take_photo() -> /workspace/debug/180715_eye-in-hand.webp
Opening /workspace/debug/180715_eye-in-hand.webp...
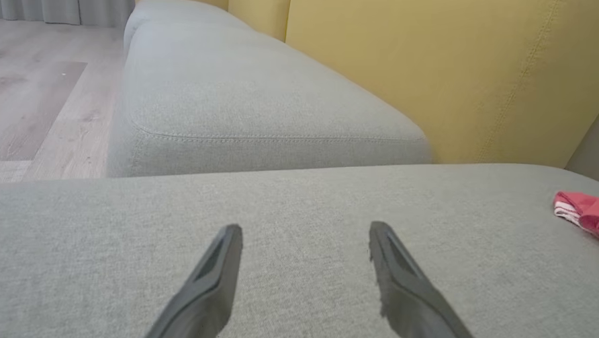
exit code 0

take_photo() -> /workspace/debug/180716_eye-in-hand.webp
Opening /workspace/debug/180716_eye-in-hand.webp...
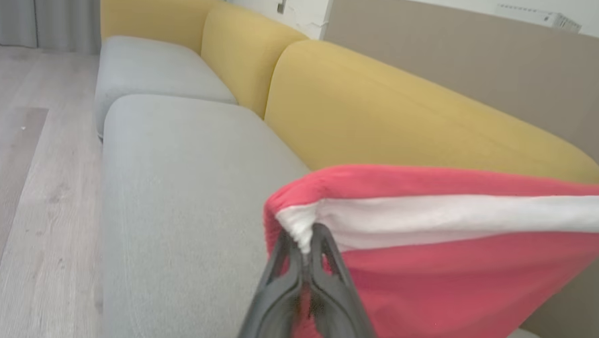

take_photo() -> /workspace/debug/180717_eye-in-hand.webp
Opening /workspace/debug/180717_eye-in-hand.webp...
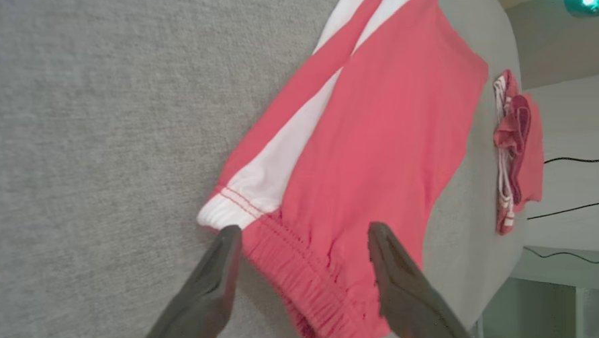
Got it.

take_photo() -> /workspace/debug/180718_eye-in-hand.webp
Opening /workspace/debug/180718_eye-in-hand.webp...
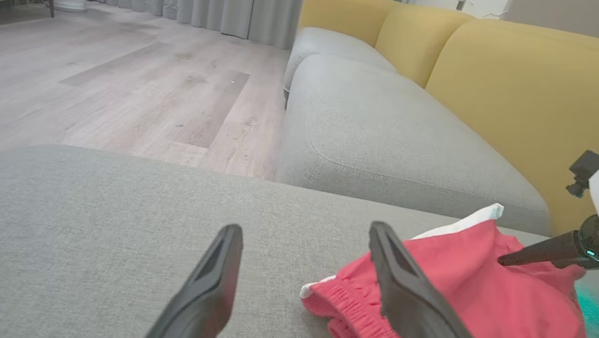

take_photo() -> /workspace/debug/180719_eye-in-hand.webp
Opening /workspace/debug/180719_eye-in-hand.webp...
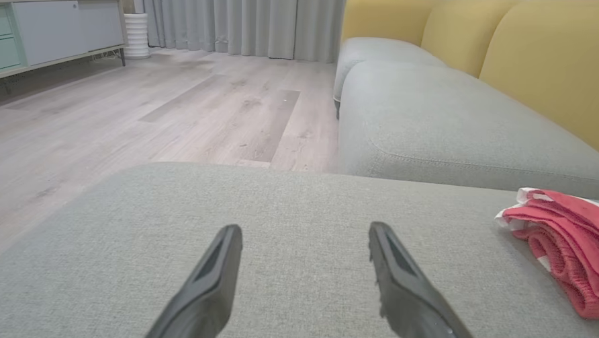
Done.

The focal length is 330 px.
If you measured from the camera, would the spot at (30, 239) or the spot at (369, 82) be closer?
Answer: the spot at (30, 239)
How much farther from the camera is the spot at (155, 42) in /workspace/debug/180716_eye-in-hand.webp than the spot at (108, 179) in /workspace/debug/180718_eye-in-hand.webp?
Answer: 179.8 cm
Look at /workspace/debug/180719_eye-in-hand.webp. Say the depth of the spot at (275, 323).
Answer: 21.9 cm
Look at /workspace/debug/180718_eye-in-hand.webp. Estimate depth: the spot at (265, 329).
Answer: 21.2 cm
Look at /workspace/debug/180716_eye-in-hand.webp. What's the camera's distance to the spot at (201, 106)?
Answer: 124.4 cm
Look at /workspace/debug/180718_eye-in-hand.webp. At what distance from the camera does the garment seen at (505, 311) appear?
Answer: 25.4 cm
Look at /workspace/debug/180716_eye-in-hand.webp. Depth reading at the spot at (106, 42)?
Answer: 201.1 cm
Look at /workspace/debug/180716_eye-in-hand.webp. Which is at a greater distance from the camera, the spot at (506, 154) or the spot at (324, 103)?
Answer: the spot at (324, 103)
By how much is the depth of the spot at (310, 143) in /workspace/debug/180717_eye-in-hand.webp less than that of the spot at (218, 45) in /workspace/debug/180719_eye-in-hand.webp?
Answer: 356.9 cm
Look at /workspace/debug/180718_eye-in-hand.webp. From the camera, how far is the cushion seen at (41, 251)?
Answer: 23.5 cm
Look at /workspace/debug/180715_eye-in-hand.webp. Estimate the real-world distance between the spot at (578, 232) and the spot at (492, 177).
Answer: 11.9 cm
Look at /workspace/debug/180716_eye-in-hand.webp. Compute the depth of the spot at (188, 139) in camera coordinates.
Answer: 95.1 cm
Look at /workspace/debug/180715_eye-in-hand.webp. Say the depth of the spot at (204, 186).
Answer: 26.8 cm
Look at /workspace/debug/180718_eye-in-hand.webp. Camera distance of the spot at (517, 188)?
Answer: 67.7 cm
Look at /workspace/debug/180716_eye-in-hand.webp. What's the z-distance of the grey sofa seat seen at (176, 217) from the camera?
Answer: 63.2 cm
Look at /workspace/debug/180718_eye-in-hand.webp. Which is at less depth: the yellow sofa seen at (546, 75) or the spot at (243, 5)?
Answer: the yellow sofa seen at (546, 75)
